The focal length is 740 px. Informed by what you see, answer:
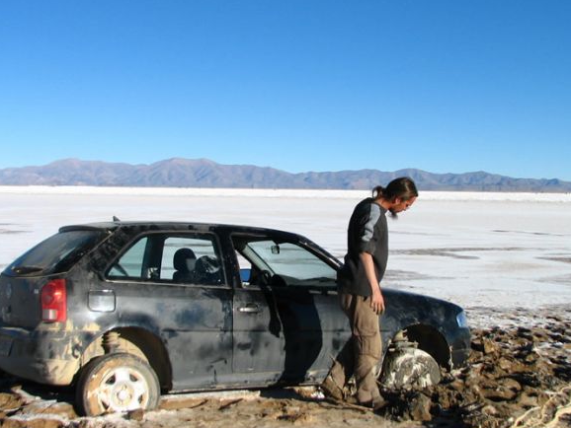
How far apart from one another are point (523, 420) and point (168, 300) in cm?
271

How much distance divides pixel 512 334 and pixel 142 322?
5255mm

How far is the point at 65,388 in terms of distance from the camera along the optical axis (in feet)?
19.5

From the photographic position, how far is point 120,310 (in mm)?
5182

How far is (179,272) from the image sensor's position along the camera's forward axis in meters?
5.79

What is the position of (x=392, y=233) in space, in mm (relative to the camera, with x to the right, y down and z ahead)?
(4096, 744, 28261)

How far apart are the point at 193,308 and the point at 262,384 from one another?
83cm

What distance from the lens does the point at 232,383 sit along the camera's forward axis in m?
5.52

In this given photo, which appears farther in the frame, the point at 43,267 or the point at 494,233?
the point at 494,233

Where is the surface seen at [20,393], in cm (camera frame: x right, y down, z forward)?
(-211, 143, 579)

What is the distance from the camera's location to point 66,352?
4997 millimetres

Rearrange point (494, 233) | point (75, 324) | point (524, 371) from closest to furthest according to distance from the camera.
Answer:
point (75, 324) < point (524, 371) < point (494, 233)

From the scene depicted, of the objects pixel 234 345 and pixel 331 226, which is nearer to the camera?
pixel 234 345

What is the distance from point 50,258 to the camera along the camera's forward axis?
5399 millimetres

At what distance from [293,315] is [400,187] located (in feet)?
4.32

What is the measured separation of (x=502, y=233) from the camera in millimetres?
29470

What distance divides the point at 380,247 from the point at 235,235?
1.23m

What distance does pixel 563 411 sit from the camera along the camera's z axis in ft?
18.2

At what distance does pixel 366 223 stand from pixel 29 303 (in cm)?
247

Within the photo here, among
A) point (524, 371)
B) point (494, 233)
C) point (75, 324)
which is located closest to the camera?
point (75, 324)

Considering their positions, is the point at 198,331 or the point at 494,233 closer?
the point at 198,331

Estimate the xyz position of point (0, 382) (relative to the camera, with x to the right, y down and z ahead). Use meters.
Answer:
(-2.44, 1.44, 6.24)

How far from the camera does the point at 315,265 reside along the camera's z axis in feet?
21.5
